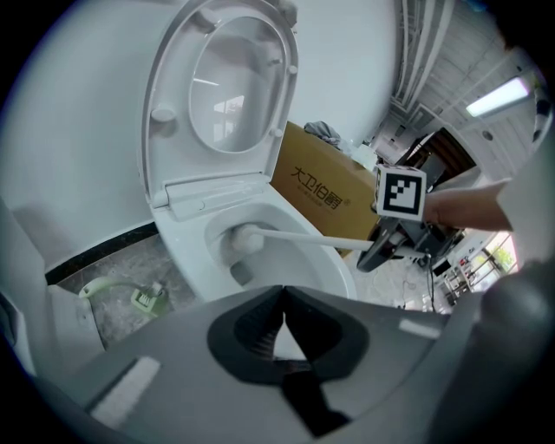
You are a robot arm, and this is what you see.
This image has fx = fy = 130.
### is pixel (259, 201) further away than 60 centimeters from cam
no

### Guess how far pixel (393, 268) is from the lens. [centimetres] Round it. Tell me briefly.
Somewhere near 133 centimeters.

### Which one is closer up, pixel (361, 129) or pixel (316, 220)? Tell me briefly.
Closer: pixel (316, 220)

### Which lies at the greater depth: pixel (356, 168) or pixel (384, 140)? Answer in a sentence.
Pixel (384, 140) is further.

### At what distance from the camera does pixel (331, 130) appear? [centimetres] Round it. Answer in a sentence.
That's 61 centimeters.

### In the actual world, pixel (316, 220) is how far from pixel (331, 130)? [centimetres] Round it. Tell me briefly.
roughly 54 centimeters

